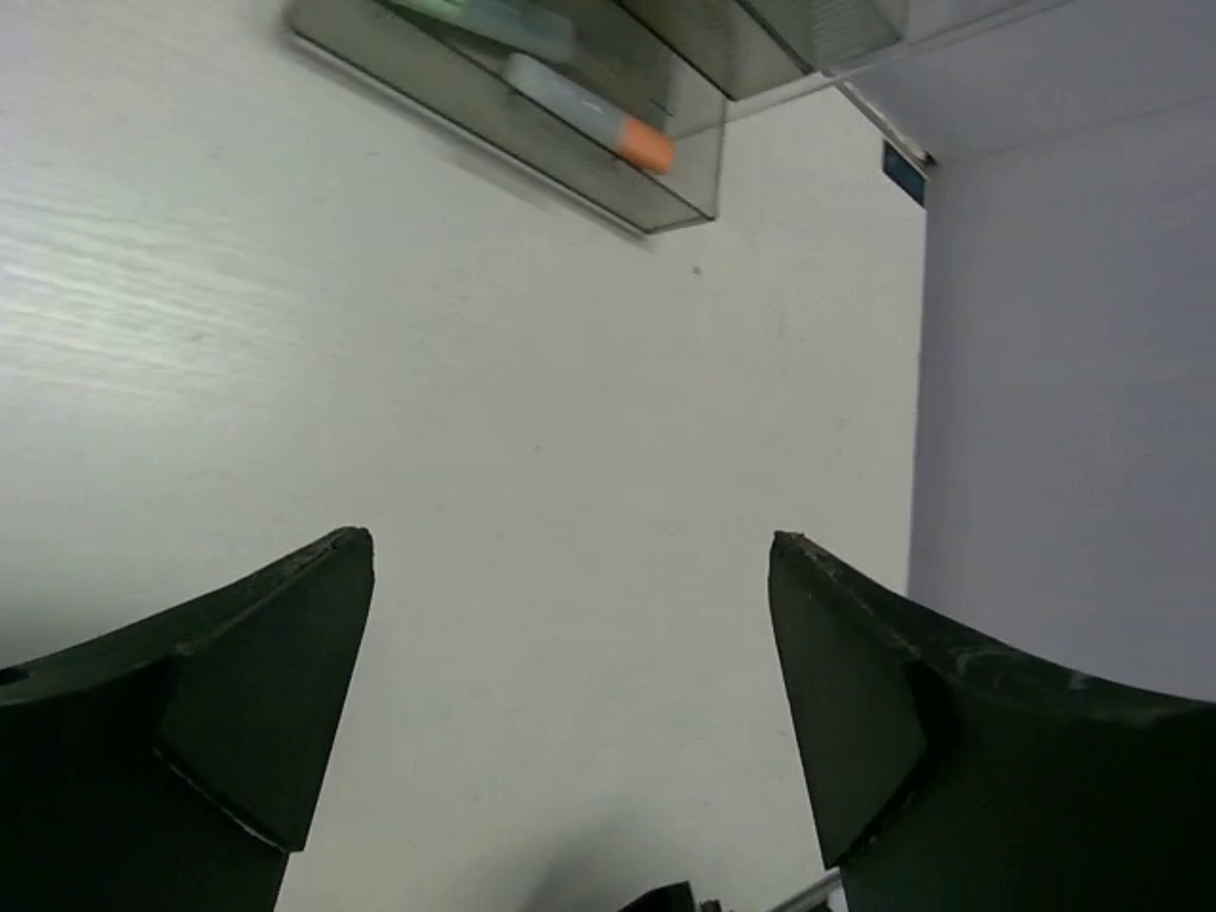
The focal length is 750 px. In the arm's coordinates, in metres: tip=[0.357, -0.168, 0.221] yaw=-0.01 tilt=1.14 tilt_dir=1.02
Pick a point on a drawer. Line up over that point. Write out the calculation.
Drawer: at (551, 149)
Where the gripper would land: (187, 510)
Offset right in the image ≈ 0.183 m
Offset up in the image ≈ 0.195 m
Image right, in the arm's axes = (cos(yaw), sin(yaw)) = (cos(-0.01), sin(-0.01)) = (1.000, -0.010)
Image up, in the arm's axes = (-sin(yaw), cos(yaw)) = (0.010, 1.000)
Move = offset right · image right + offset up · image up = 0.183 · (1.000, -0.010) + 0.195 · (0.010, 1.000) = (0.185, 0.193) m
New position = tip + move = (0.357, -0.168) + (0.185, 0.193) = (0.542, 0.025) m
Length of the move = √(0.185² + 0.193²) = 0.267 m
Lined up to begin with (within 0.02 m)? 0.267 ≥ 0.02, so no
